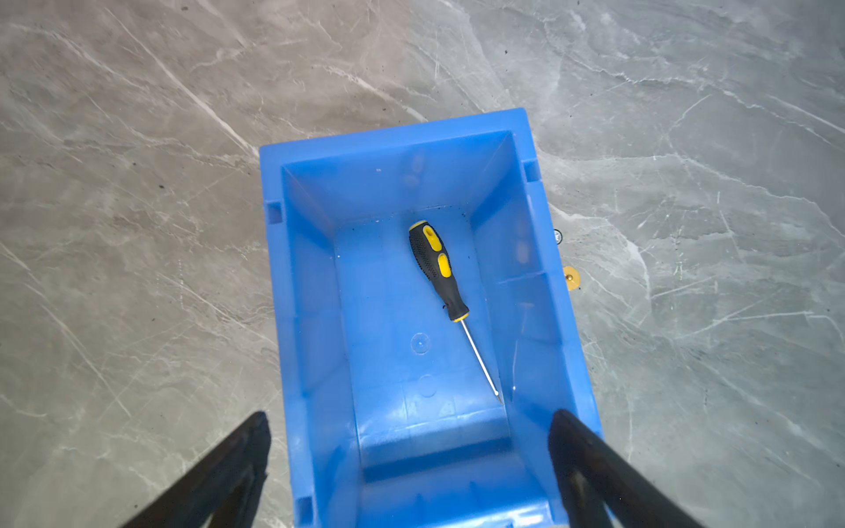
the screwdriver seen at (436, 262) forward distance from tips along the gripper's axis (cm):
15.9
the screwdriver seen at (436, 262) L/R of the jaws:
right
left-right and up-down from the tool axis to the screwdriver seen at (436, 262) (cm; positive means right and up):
[2.1, -2.6]
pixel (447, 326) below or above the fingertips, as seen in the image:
above
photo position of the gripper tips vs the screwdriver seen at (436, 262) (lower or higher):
lower
